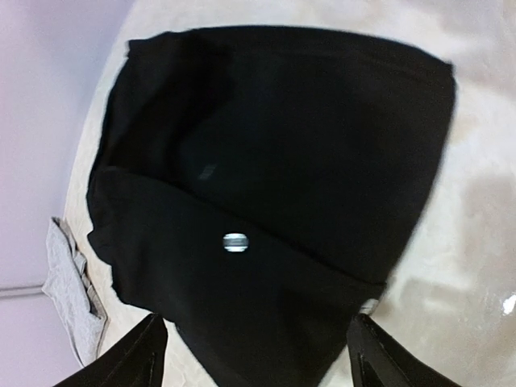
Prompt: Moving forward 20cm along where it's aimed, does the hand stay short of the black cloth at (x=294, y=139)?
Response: no

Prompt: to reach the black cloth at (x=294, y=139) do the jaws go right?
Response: yes

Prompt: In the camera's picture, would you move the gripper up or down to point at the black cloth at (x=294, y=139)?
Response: up

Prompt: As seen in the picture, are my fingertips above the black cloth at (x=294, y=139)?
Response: no

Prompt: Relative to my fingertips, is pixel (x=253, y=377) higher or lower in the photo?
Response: lower

